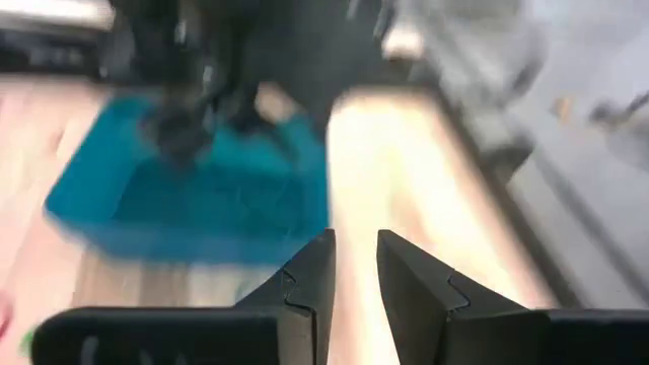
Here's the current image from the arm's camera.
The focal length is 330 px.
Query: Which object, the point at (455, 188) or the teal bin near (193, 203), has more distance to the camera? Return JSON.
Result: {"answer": "point at (455, 188)"}
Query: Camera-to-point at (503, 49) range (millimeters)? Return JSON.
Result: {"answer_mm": 2758}
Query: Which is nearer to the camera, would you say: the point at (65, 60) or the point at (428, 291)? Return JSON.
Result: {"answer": "point at (428, 291)"}
